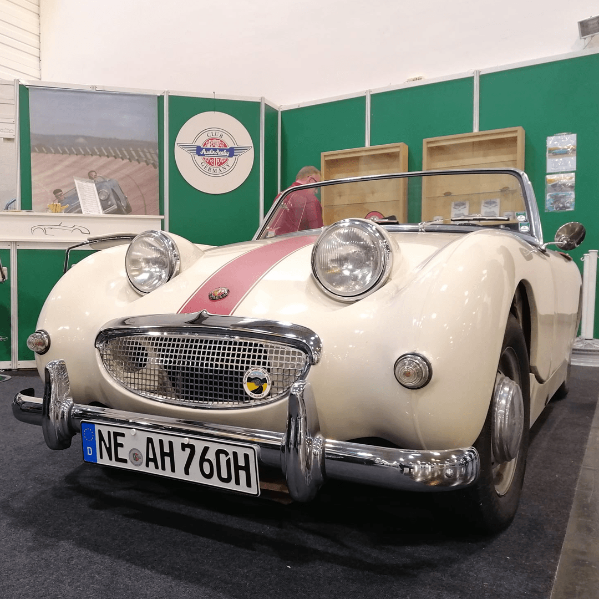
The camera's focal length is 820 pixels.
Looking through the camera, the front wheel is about 6.9 ft away.
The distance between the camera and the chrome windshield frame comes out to 9.9 ft.
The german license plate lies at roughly 6.9 ft from the camera.
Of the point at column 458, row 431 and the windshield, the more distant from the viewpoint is the windshield.
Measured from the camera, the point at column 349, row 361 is 6.6 ft away.
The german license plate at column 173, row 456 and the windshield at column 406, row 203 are 4.6 ft apart.
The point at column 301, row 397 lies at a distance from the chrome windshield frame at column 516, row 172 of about 4.9 ft.
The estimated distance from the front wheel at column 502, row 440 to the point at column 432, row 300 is 1.4 ft.
